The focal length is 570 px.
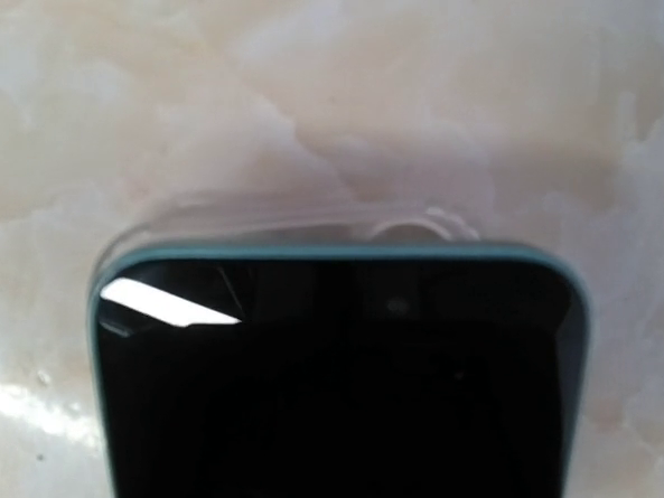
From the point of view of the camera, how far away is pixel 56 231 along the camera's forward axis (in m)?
0.107

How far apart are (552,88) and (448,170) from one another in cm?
3.0

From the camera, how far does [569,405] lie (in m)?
0.120

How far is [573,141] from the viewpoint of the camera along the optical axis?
0.116 m

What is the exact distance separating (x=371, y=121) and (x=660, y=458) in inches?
4.22

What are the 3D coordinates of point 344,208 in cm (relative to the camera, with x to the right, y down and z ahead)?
(0.2, -0.8, 11.2)

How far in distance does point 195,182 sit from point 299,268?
2.7 centimetres

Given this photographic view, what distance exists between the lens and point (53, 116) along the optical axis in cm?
10.5

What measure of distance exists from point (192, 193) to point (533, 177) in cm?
7.0

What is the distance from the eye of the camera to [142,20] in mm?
105

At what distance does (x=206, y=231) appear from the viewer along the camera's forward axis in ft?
0.360

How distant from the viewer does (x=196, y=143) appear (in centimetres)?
10.8

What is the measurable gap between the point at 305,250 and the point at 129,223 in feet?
0.115

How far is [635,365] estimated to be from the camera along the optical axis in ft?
0.400

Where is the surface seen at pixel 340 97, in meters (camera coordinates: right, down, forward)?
(0.002, -0.030, 0.110)

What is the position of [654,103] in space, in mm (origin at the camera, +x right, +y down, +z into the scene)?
(73, -33, 117)

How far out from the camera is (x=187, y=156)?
108 millimetres

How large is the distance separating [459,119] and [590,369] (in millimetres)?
63
